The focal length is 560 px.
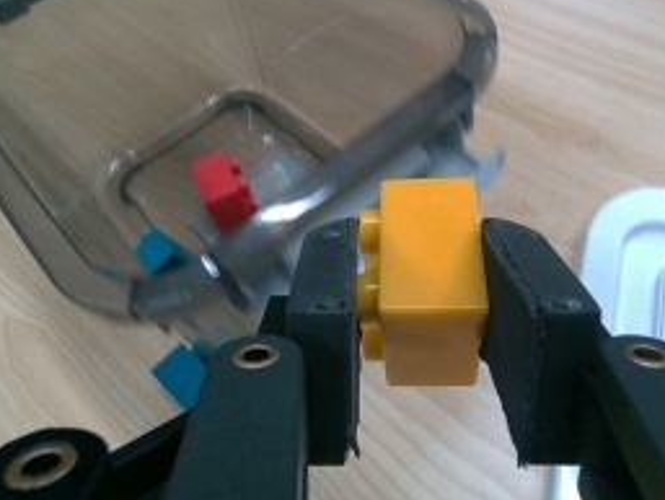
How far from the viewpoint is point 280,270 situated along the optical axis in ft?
0.542

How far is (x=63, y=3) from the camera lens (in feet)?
0.995

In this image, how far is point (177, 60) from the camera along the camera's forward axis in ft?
1.187

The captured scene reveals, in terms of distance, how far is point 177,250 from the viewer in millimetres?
282

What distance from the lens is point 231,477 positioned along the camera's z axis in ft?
0.169

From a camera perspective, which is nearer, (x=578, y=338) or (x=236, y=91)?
(x=578, y=338)

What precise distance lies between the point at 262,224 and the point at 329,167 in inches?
1.03

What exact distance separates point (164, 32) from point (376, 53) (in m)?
0.154

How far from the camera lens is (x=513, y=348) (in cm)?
7.6

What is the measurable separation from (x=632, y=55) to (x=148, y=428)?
1.147 ft

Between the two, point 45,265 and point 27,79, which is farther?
point 27,79

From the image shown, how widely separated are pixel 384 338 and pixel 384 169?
0.088 meters

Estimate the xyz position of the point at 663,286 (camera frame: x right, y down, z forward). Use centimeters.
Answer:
(15.3, 1.7, 24.8)

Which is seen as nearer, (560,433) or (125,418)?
(560,433)

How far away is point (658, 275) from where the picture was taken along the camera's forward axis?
0.251 m

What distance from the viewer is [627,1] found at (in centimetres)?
36.6

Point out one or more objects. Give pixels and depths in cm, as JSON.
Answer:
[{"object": "orange brick", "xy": [425, 278], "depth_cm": 8.9}, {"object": "red brick", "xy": [223, 190], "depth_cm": 29.3}]

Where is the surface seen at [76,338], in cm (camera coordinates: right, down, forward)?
(-13.2, 4.6, 30.4)
